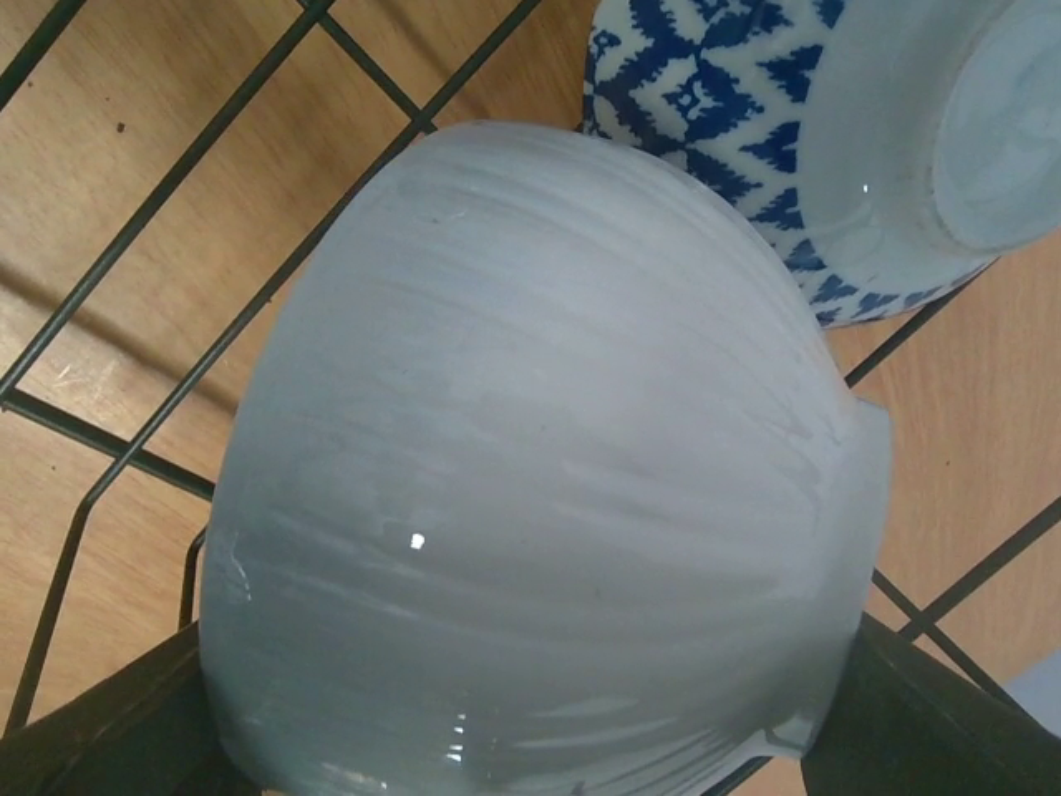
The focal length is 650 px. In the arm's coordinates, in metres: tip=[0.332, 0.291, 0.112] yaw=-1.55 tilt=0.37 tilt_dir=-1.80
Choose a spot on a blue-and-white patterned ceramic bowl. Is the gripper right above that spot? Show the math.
Blue-and-white patterned ceramic bowl: pixel (882, 136)
Where the gripper would land: (399, 339)
Offset right in the picture ≈ 0.066 m
Offset up in the picture ≈ 0.060 m
Picture right, in the arm's axes = (cos(yaw), sin(yaw)) = (cos(-1.55), sin(-1.55)) = (0.021, -1.000)
Picture up, in the arm's axes = (-sin(yaw), cos(yaw)) = (1.000, 0.021)
Move = offset right × picture right + offset up × picture up = 0.066 × (0.021, -1.000) + 0.060 × (1.000, 0.021) = (0.061, -0.065) m
New position = tip + move = (0.332, 0.291) + (0.061, -0.065) = (0.393, 0.226) m
Distance to move = √(0.061² + (-0.065)²) = 0.089 m
Lined up (within 0.02 m)? 0.089 ≥ 0.02, so no
